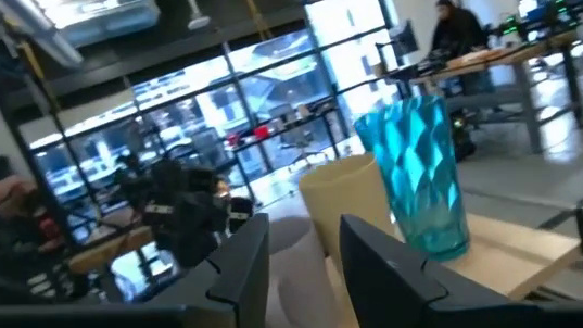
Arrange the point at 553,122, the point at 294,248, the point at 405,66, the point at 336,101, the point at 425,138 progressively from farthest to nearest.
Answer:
the point at 336,101
the point at 405,66
the point at 553,122
the point at 425,138
the point at 294,248

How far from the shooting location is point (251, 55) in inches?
162.97

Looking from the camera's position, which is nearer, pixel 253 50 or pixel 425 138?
pixel 425 138

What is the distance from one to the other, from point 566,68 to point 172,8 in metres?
3.857

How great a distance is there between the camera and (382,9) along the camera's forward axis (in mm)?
4471

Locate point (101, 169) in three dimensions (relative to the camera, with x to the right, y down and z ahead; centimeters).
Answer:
(-200.6, 6.2, 364.3)

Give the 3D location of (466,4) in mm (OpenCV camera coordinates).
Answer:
(1902, -1734, 3903)

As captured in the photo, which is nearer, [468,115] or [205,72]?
[468,115]

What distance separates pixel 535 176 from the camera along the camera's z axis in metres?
2.481

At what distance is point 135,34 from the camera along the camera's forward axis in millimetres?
3776

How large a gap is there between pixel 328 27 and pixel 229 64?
1306 mm

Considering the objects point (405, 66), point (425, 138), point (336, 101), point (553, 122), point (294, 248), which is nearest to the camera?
point (294, 248)

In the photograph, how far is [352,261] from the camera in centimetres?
9.5

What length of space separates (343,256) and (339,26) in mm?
4649

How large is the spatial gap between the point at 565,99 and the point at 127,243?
12.089 feet

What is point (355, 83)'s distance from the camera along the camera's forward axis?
14.539ft

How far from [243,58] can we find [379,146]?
402.2 centimetres

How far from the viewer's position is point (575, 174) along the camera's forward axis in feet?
7.627

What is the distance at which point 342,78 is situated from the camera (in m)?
4.386

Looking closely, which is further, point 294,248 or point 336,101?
point 336,101

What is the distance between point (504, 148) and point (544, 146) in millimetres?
308

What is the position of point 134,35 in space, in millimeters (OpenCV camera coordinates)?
(-1711, -1398, 3776)

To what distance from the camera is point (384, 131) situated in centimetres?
33.1
